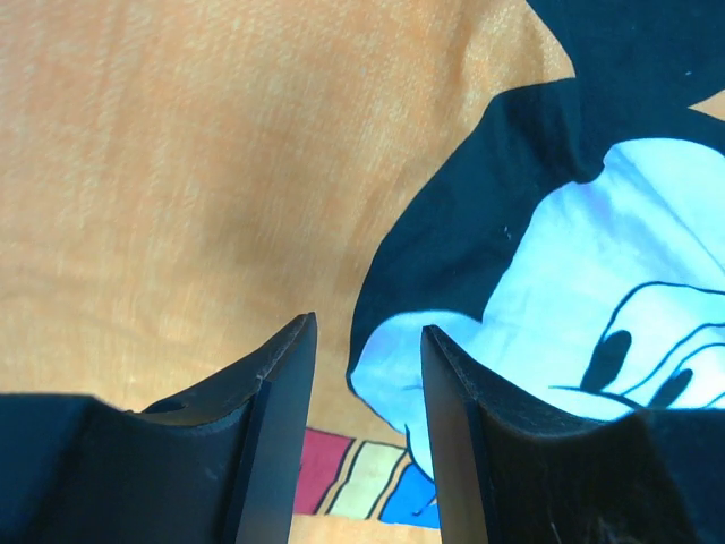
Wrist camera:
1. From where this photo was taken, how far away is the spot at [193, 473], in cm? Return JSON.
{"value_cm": 5.4}
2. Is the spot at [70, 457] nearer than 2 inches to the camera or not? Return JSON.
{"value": true}
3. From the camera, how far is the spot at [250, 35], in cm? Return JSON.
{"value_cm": 13.1}
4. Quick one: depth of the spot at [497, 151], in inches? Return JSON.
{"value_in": 6.4}
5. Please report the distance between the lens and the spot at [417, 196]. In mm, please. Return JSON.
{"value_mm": 168}
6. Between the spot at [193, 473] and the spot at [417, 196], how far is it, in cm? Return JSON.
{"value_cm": 13.3}
